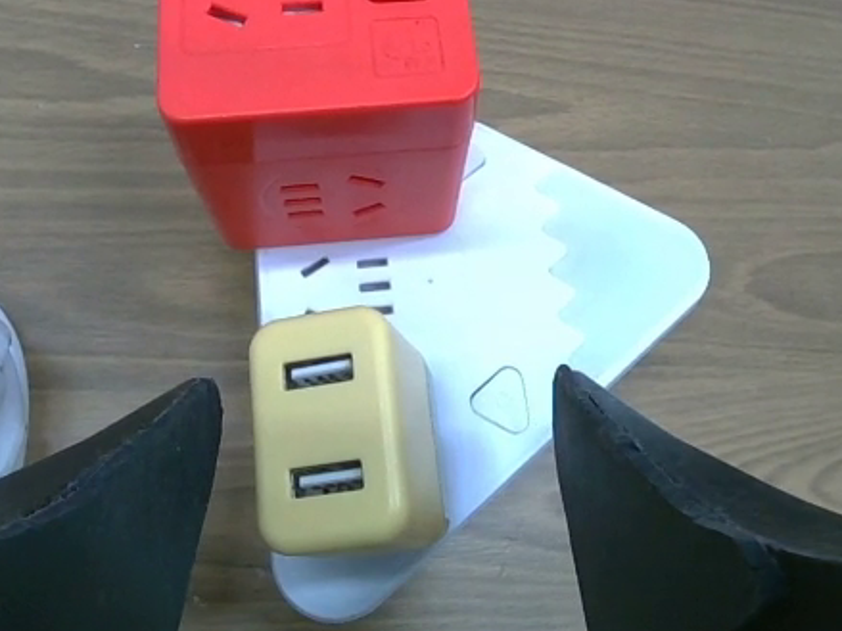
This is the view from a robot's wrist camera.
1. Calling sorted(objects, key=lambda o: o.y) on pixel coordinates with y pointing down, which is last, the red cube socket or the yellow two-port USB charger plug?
the yellow two-port USB charger plug
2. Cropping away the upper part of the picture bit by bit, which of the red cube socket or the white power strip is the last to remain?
the white power strip
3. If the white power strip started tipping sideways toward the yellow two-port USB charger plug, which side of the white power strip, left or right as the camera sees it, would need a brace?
left
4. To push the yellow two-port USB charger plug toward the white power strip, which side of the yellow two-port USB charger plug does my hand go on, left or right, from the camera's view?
left
